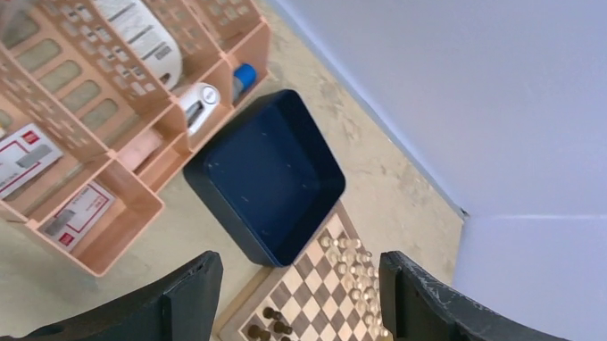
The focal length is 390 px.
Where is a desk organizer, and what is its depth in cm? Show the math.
Pixel: (45, 61)
Endpoints: (105, 20), (105, 271)
Size in pixels = 271 - 20 = 251 px
Actual size ≈ 21.6 cm
Depth = focal length × actual size / size in pixels = 390 × 21.6 / 251 = 33.6 cm
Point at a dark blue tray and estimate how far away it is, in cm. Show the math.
Pixel: (265, 177)
Endpoints: (231, 123), (316, 230)
Size in pixels = √((316 - 231)² + (230 - 123)²) = 137 px
Actual size ≈ 19.8 cm
Depth = focal length × actual size / size in pixels = 390 × 19.8 / 137 = 56.4 cm
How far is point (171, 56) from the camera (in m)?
0.425
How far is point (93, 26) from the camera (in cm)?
33.8
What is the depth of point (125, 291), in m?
0.414
